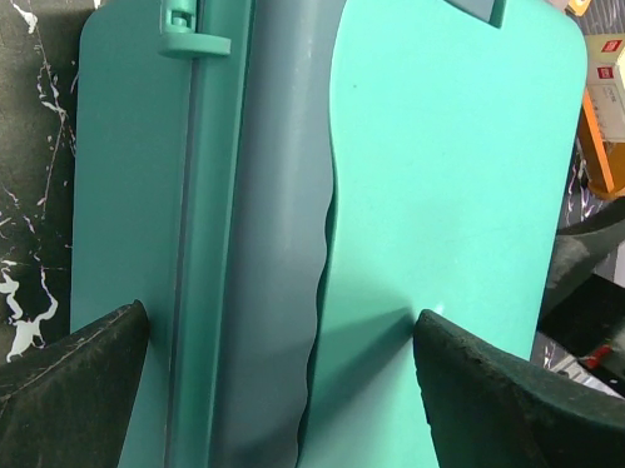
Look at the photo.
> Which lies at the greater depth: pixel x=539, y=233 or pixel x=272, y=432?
Pixel x=539, y=233
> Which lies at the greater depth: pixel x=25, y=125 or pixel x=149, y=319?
Pixel x=25, y=125
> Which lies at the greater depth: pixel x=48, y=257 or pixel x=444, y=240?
Pixel x=48, y=257
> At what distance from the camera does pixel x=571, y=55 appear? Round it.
18 cm
